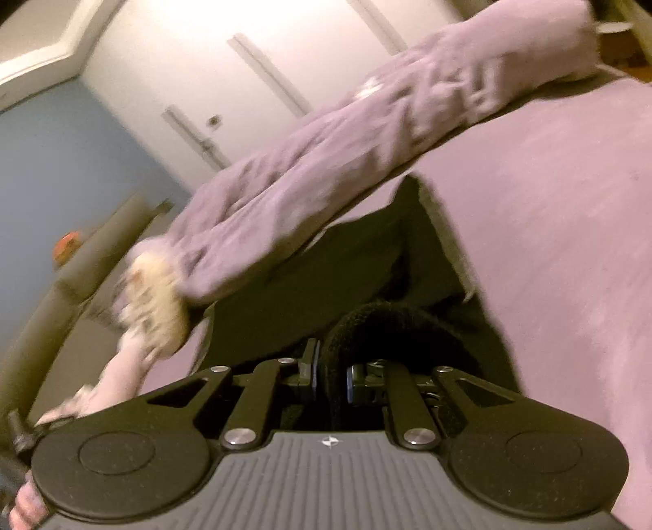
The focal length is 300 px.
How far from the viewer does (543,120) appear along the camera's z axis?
326mm

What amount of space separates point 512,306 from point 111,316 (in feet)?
5.408

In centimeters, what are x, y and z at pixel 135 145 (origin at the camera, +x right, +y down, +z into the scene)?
(-168.0, -112.8, 203.8)

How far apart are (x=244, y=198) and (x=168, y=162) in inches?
74.89

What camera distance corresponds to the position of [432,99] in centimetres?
45.5

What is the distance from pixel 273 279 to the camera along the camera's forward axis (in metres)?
0.578

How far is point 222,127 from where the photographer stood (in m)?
2.027

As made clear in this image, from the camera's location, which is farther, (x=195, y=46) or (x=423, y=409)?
(x=195, y=46)

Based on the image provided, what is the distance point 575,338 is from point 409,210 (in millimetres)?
239

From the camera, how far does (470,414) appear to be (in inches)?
2.41

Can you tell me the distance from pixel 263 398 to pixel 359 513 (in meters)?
0.042

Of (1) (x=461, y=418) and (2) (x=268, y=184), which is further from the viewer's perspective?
(2) (x=268, y=184)

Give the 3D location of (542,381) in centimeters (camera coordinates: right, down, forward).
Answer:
(15.0, 7.4, 16.7)

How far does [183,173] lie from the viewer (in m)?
2.329

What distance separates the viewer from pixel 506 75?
0.357m

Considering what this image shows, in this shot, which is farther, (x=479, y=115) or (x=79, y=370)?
(x=79, y=370)

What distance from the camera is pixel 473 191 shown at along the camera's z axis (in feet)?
1.156

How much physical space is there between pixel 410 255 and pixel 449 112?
0.332 metres

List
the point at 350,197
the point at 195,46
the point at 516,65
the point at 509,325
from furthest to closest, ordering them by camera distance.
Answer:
1. the point at 195,46
2. the point at 350,197
3. the point at 516,65
4. the point at 509,325

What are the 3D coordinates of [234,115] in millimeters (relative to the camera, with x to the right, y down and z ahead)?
(-711, -1199, 1953)

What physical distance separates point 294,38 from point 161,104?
3.878 ft

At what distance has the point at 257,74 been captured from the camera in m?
1.730

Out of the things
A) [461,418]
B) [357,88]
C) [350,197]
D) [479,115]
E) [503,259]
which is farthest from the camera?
[357,88]
